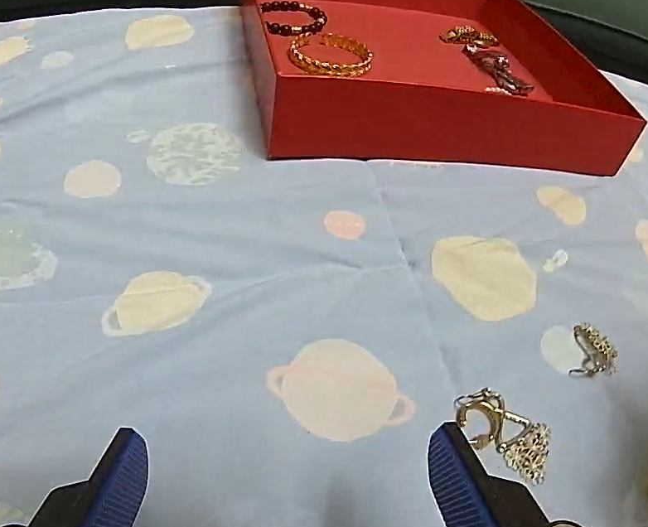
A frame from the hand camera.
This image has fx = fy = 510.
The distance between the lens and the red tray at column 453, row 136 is 265 millimeters.
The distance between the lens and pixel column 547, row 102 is 254 millimeters.
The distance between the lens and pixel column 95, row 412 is 159 millimeters.
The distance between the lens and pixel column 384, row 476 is 162 millimeters.
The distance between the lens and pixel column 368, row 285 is 215 millimeters.
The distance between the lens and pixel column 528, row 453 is 174 millimeters.
